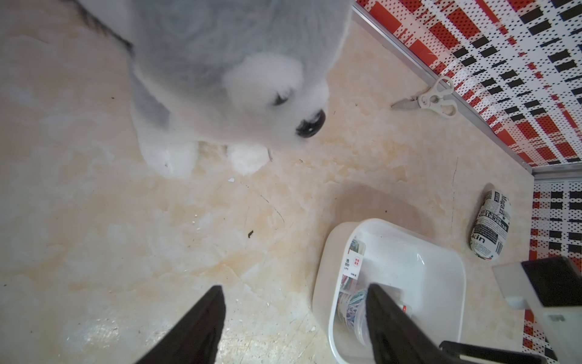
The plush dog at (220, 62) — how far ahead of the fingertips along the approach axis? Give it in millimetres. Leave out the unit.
16
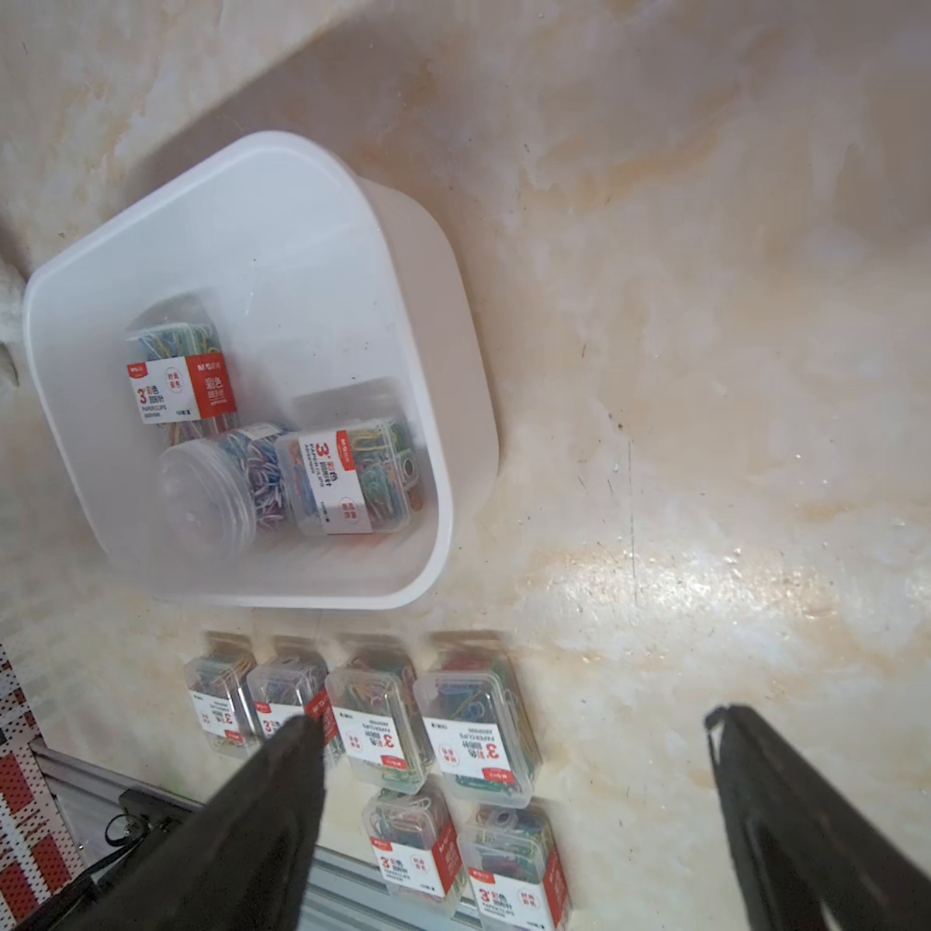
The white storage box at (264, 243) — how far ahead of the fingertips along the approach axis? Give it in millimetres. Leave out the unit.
214
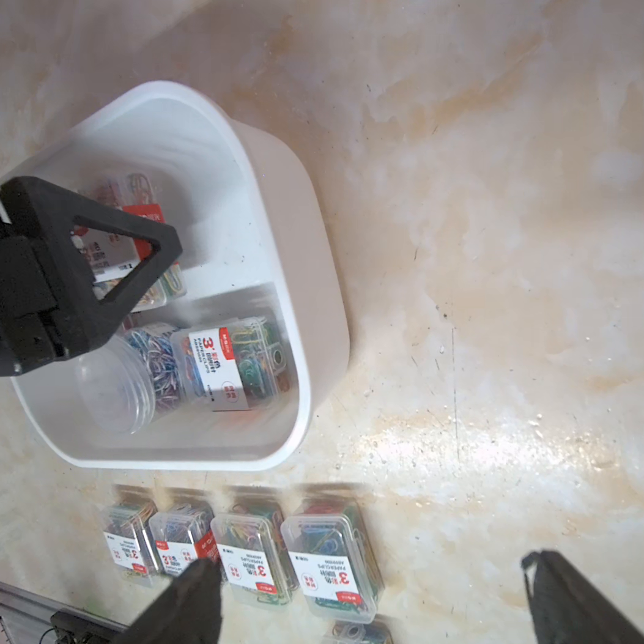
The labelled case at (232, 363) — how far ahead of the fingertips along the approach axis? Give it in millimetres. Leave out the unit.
155
